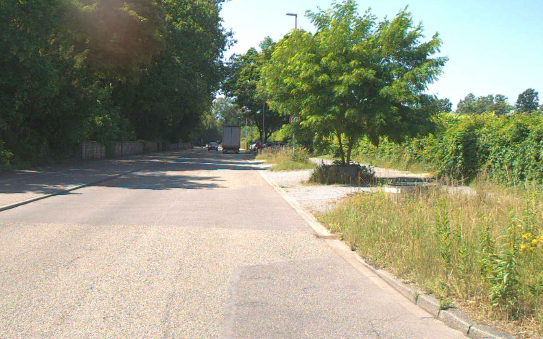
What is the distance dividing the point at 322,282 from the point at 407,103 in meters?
15.9

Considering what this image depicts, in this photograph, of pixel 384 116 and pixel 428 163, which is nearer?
pixel 384 116

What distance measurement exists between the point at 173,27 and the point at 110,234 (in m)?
40.6

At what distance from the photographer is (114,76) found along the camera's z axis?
147ft

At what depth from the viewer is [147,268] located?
771 cm

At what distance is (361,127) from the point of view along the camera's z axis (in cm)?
2612

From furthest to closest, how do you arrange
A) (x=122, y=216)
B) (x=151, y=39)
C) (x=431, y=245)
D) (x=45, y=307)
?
(x=151, y=39) > (x=122, y=216) > (x=431, y=245) > (x=45, y=307)

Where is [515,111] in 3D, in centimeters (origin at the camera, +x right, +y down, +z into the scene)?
(810, -186, 2228)

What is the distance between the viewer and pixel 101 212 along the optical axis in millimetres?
13431

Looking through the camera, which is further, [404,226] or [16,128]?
[16,128]

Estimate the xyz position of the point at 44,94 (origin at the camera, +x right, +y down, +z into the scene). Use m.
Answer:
(-8.72, -2.74, 24.78)

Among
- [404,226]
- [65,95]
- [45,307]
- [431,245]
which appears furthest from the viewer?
[65,95]

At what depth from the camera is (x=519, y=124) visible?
20.1 meters

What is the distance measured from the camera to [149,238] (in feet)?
33.2

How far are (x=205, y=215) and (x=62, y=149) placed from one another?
2649cm

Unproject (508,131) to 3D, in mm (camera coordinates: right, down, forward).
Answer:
(7360, -1123, 20867)

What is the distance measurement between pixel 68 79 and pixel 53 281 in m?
23.4

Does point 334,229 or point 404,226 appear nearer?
point 404,226

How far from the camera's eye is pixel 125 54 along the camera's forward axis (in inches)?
1573

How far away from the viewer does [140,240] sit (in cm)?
985

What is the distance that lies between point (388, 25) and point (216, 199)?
11.0m

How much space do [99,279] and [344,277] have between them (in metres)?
2.76

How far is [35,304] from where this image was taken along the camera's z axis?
19.2 feet
